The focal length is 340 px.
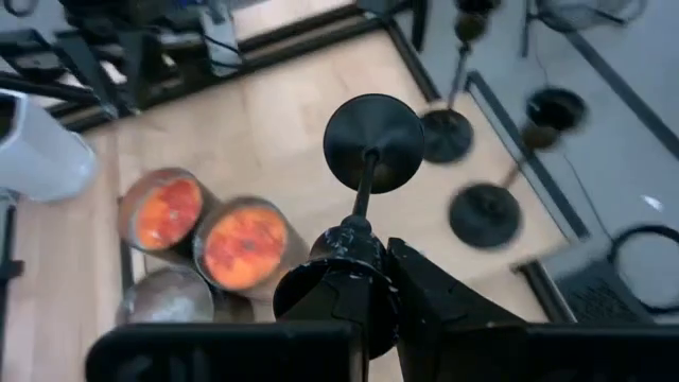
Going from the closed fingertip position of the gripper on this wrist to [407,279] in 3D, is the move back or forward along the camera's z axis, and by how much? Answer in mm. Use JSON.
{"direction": "back", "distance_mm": 33}

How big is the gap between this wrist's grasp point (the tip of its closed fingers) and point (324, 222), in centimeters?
24.9

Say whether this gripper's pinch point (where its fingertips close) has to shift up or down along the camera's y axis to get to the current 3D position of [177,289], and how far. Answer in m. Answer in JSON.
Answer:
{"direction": "down", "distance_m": 0.057}

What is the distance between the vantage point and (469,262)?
323 millimetres

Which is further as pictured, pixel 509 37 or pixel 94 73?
pixel 509 37

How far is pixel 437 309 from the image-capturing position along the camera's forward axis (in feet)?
0.206

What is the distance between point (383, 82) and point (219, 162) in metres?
0.315

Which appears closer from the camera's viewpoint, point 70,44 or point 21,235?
point 70,44

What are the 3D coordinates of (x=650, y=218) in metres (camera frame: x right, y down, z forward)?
(1.159, 0.093, 1.278)

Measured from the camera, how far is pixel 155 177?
0.311m

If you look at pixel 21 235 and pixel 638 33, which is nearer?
pixel 21 235

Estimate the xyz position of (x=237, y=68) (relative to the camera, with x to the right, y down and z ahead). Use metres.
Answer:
(-0.193, -0.231, 0.635)

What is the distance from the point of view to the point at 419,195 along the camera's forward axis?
0.356 m

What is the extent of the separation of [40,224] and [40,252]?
51 millimetres

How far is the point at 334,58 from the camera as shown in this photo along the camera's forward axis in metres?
0.639

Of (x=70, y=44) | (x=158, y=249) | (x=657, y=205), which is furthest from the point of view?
(x=657, y=205)

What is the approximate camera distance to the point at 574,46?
1638mm

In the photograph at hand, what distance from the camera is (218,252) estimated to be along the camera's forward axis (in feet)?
0.900

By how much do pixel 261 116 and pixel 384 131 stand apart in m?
0.438

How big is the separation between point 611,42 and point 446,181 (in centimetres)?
186.3

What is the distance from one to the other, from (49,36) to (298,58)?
393mm

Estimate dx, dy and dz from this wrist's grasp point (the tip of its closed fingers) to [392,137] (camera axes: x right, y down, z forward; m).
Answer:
(0.021, -0.053, 0.103)

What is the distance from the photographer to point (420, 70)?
58.6cm

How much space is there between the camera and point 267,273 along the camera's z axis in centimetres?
25.0

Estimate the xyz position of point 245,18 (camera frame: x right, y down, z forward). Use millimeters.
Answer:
(-196, -358, 702)

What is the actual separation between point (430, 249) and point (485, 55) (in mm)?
1642

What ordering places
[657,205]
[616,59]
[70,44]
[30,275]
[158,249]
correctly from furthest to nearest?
[616,59] → [657,205] → [30,275] → [70,44] → [158,249]
